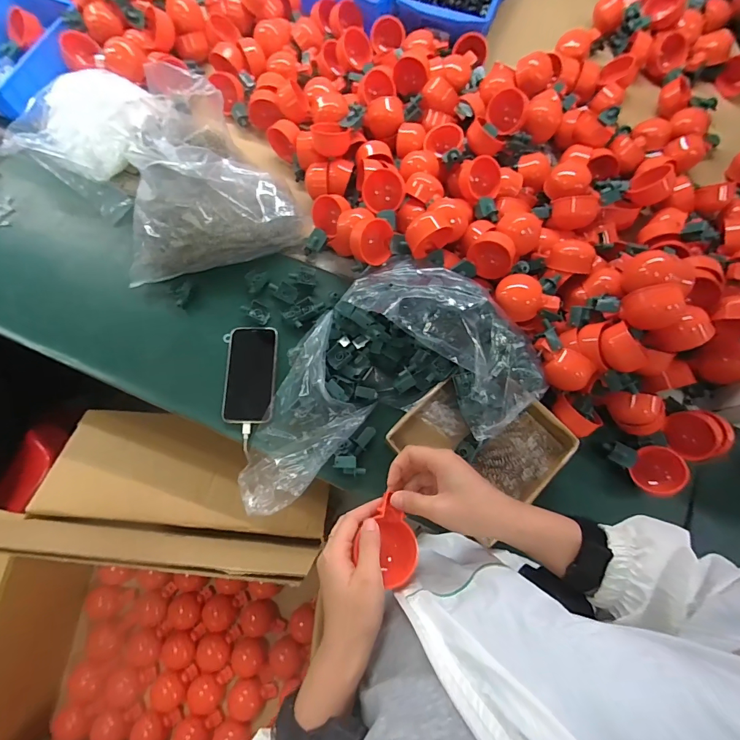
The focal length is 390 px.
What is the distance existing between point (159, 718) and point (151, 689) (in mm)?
51

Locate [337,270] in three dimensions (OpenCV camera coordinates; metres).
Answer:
(-0.053, -0.164, 0.648)

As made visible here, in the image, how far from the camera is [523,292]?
0.53m

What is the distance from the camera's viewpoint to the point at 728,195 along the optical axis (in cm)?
60.9

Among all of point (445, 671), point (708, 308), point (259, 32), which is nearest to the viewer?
point (445, 671)

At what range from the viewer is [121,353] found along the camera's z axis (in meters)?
0.60

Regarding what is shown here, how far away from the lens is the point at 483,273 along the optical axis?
22.93 inches

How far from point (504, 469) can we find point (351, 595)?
29.4 cm

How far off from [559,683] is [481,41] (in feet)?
2.97

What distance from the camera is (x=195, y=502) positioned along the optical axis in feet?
2.12

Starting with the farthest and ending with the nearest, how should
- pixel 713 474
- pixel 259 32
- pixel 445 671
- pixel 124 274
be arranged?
1. pixel 259 32
2. pixel 124 274
3. pixel 713 474
4. pixel 445 671

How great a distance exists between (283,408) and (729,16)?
3.521ft

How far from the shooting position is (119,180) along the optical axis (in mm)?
690

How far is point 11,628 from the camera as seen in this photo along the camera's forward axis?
2.035 feet

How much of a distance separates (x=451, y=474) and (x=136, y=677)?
75.4 centimetres

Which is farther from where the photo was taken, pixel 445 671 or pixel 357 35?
pixel 357 35

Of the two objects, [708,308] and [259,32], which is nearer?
[708,308]

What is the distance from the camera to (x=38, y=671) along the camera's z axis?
2.222ft

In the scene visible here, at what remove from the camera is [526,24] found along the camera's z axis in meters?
0.77

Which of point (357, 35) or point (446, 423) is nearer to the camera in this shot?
point (446, 423)

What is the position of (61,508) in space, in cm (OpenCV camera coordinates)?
(-49.5, 22.2, 63.0)

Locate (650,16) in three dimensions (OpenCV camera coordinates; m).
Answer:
(0.502, -0.633, 0.703)

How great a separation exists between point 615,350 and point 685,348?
0.10 m
